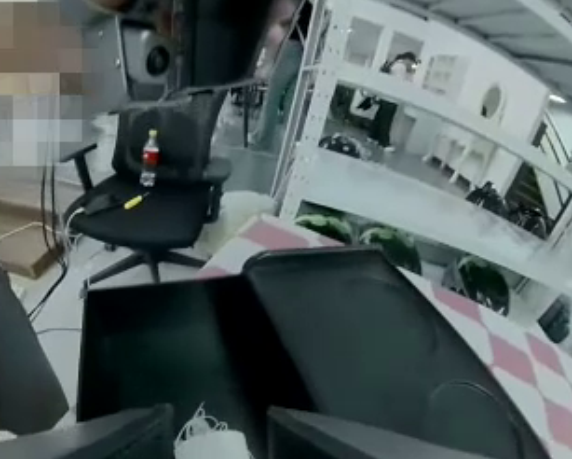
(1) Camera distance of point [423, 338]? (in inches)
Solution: 7.8
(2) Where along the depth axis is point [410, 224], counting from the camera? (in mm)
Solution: 978
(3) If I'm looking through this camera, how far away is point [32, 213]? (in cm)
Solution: 100.9
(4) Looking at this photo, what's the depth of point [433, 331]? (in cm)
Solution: 20.7
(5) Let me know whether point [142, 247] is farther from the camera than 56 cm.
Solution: yes
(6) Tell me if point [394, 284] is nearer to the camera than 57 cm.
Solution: yes
